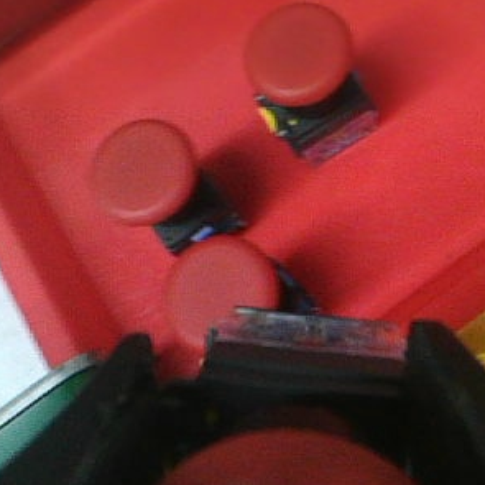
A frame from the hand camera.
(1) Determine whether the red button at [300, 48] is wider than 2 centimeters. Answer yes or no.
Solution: Yes.
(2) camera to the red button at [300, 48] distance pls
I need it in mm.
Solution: 280
